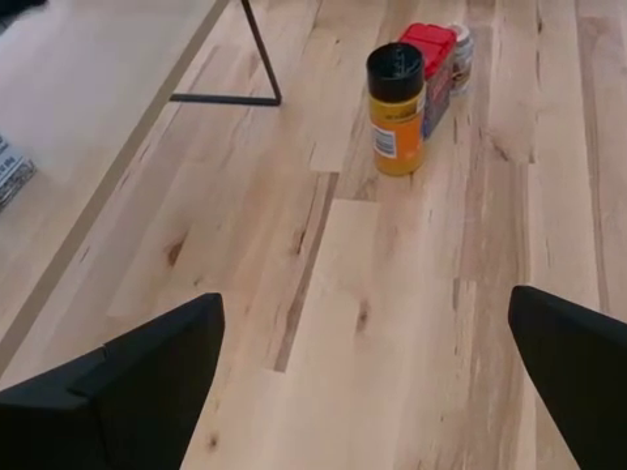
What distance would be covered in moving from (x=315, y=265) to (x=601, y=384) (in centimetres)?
30.1

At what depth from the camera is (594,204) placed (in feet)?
1.144

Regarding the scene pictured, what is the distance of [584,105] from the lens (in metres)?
0.406

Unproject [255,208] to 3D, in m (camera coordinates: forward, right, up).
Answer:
(0.414, -0.056, 0.026)

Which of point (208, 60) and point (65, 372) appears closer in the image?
point (65, 372)

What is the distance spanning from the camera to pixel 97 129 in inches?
11.16

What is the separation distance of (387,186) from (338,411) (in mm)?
205

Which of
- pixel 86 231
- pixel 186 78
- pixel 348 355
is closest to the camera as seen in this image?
pixel 86 231

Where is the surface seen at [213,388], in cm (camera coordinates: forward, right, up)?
(32.8, -7.7, -11.9)

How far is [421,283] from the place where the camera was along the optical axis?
341 mm

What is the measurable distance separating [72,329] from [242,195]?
0.195 meters

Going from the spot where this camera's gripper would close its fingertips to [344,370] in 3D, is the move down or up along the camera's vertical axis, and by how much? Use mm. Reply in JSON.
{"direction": "down", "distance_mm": 82}

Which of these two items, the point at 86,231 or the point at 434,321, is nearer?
the point at 86,231

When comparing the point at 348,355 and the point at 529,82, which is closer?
the point at 348,355

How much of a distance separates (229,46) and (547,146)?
16.23 inches

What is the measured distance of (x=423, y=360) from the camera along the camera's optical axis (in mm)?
309

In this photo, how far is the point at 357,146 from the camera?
43.1 centimetres

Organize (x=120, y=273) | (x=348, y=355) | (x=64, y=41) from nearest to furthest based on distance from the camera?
(x=348, y=355), (x=64, y=41), (x=120, y=273)

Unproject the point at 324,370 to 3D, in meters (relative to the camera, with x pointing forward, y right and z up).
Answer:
(0.320, 0.009, -0.103)

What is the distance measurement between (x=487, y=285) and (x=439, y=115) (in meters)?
0.185

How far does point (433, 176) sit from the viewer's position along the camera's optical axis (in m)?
0.395

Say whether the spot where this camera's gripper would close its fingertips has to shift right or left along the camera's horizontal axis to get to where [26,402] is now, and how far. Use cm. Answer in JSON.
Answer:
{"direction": "left", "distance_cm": 5.1}

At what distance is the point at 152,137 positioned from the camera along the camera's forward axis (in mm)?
497

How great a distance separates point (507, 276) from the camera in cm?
33.0

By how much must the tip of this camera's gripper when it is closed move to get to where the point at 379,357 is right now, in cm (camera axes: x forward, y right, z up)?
(20.8, 3.6, -7.2)

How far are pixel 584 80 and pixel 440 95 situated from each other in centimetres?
16.1

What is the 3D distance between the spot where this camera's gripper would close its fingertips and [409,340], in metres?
0.227
